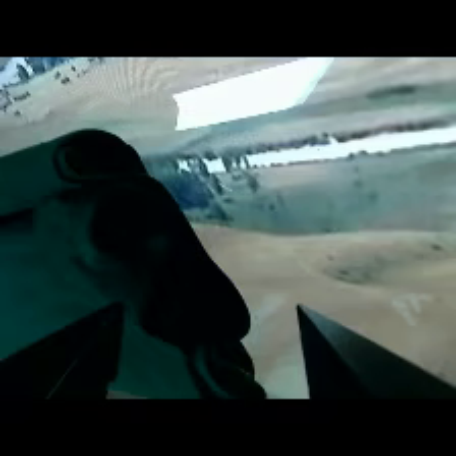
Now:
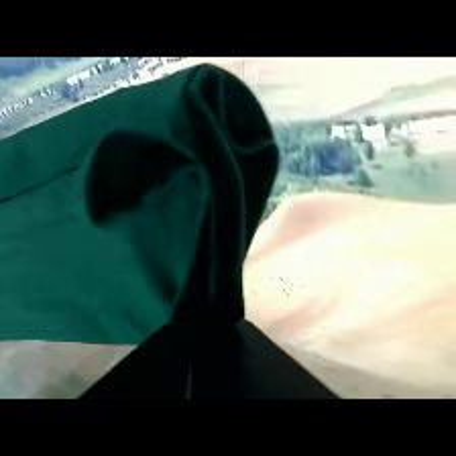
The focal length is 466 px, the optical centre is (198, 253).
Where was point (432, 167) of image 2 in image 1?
[278, 201]
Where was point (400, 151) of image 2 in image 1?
[245, 185]
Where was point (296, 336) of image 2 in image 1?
hidden
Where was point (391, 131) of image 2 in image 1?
[232, 165]
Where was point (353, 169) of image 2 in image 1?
[208, 204]
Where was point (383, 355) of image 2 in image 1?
[281, 380]
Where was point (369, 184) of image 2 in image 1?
[226, 218]
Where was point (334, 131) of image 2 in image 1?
[180, 165]
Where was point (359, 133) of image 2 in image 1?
[203, 167]
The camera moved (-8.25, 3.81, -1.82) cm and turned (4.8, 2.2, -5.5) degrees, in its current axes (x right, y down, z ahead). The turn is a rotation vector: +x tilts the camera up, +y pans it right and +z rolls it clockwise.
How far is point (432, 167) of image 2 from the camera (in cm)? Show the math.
In image 1: (278, 201)
Lens distortion: small
With the camera's turn undone = (278, 201) rotated by (-4.8, -2.2, 5.5) degrees = (262, 247)
Disparity in x = 262 − 432 = -170 px
Pixels from centre = 262 − 198 = 64 px
Depth = (focal length × move right − pixels from centre × move ahead) / disparity = (466 × (-8.25) − 64 × (-1.82)) / (-170) = (-3844.5 − (-116.48)) / (-170) = -3728.02 / (-170) = 21.9 cm
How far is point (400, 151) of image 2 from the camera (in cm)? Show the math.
In image 1: (245, 185)
Lens distortion: small
With the camera's turn undone = (245, 185) rotated by (-4.8, -2.2, 5.5) degrees = (231, 228)
Disparity in x = 231 − 400 = -169 px
Pixels from centre = 231 − 198 = 33 px
Depth = (focal length × move right − pixels from centre × move ahead) / disparity = (466 × (-8.25) − 33 × (-1.82)) / (-169) = (-3844.5 − (-60.06)) / (-169) = -3784.44 / (-169) = 22.4 cm
